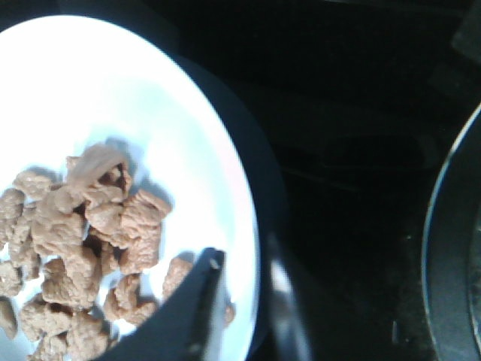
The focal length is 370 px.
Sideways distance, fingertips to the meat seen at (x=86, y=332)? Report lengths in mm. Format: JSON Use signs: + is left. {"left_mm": 72}
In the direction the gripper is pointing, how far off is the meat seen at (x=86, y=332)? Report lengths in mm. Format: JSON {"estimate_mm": 34}
